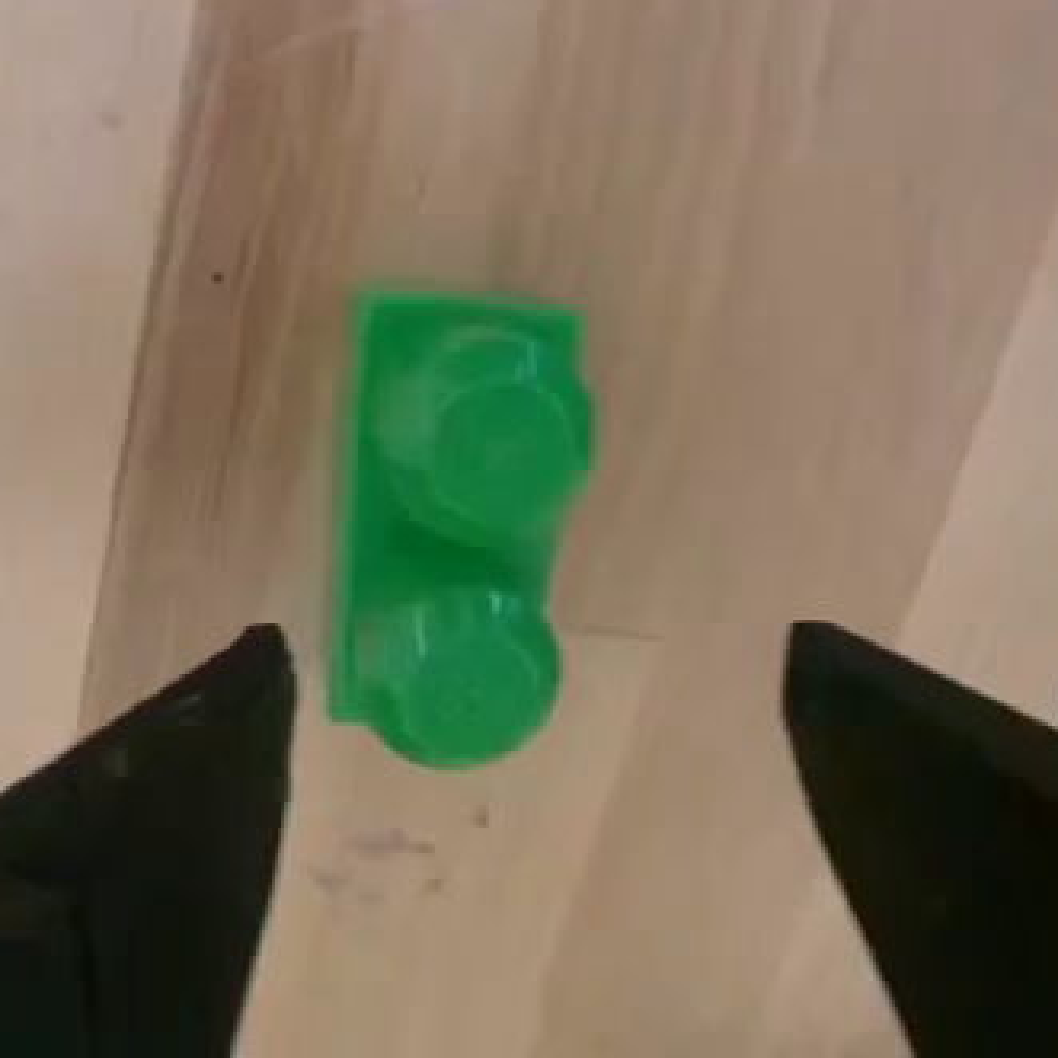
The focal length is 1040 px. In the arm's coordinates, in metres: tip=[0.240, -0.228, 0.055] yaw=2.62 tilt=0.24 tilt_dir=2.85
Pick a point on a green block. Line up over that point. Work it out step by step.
Green block: pixel (468, 407)
Spot straight below the gripper: (482, 593)
Error right in the picture ≈ -0.004 m
Error up in the picture ≈ 0.024 m
Picture right, in the arm's axes = (cos(yaw), sin(yaw)) = (cos(2.62), sin(2.62)) = (-0.867, 0.498)
Picture up, in the arm's axes = (-sin(yaw), cos(yaw)) = (-0.498, -0.867)
Move = error right × picture right + error up × picture up = -0.004 × (-0.867, 0.498) + 0.024 × (-0.498, -0.867) = (-0.008, -0.023) m
Goal = tip + move = (0.240, -0.228) + (-0.008, -0.023) = (0.232, -0.251) m
Length of the move = √((-0.008)² + (-0.023)²) = 0.024 m
Already lined up (within 0.02 m)? 0.024 ≥ 0.02, so no
